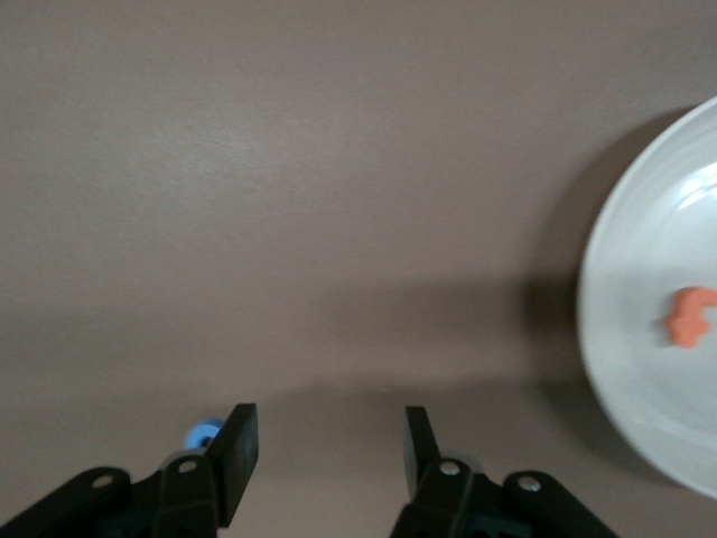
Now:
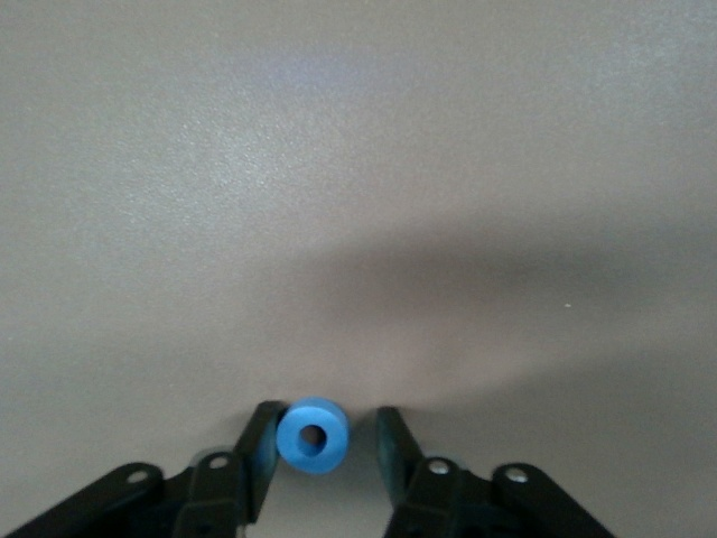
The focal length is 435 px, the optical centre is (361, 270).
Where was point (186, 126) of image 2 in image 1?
[163, 235]
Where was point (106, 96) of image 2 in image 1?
[116, 207]
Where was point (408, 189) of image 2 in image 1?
[294, 301]
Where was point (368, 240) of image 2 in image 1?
[265, 327]
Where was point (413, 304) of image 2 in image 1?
[288, 371]
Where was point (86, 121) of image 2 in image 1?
[100, 220]
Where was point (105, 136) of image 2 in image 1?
[111, 231]
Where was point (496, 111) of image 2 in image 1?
[355, 263]
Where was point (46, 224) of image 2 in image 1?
[62, 279]
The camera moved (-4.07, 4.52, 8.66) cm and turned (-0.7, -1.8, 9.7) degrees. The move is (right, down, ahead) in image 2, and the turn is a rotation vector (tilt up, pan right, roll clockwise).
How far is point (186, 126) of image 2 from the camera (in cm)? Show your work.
Match in image 1: (163, 235)
Lens distortion: small
Without the rotation = (163, 235) rotated by (0.7, 1.8, -9.7) degrees = (176, 262)
Parallax in y = 262 - 126 = 136 px
Pixels from centre = 262 - 270 = -8 px
Depth = (focal length · move down - pixels from centre · move ahead) / parallax = (435 · 4.52 - (-8) · 8.66) / 136 = (1966.2 - (-69.28)) / 136 = 2035.48 / 136 = 15.0 cm
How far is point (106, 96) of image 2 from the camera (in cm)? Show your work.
Match in image 1: (116, 207)
Lens distortion: small
Without the rotation = (116, 207) rotated by (0.7, 1.8, -9.7) degrees = (126, 243)
Parallax in y = 243 - 96 = 147 px
Pixels from centre = 243 - 270 = -27 px
Depth = (focal length · move down - pixels from centre · move ahead) / parallax = (435 · 4.52 - (-27) · 8.66) / 147 = (1966.2 - (-233.82)) / 147 = 2200.02 / 147 = 15.0 cm
